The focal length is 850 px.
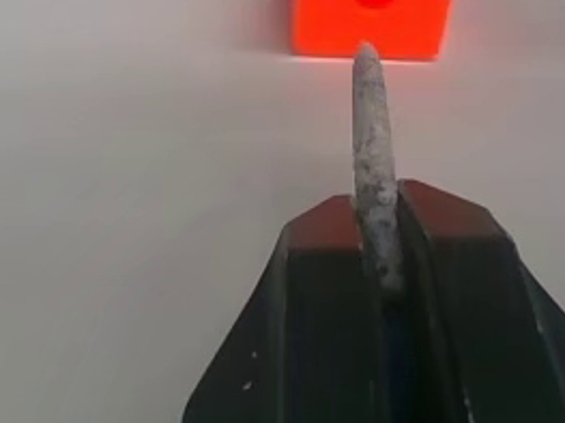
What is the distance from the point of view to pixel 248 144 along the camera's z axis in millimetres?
142

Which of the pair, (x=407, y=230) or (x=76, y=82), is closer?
(x=407, y=230)

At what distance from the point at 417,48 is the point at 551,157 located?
3.3 centimetres

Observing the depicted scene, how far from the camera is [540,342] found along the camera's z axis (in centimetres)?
6.8

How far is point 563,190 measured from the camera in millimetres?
137

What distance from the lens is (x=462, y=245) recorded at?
0.252ft

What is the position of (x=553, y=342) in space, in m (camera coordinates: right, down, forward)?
(0.022, 0.010, 0.069)

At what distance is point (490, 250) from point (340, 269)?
1.4 cm

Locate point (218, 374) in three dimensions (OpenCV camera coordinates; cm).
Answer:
(-0.5, 1.3, 7.1)

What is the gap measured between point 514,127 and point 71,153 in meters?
0.076

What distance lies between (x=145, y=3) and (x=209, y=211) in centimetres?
6.2

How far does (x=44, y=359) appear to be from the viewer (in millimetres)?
109

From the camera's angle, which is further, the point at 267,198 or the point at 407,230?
the point at 267,198

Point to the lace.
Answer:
(366, 134)

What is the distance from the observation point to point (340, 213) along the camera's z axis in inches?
3.42

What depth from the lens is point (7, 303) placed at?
115 millimetres

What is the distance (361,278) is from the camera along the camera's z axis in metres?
0.074
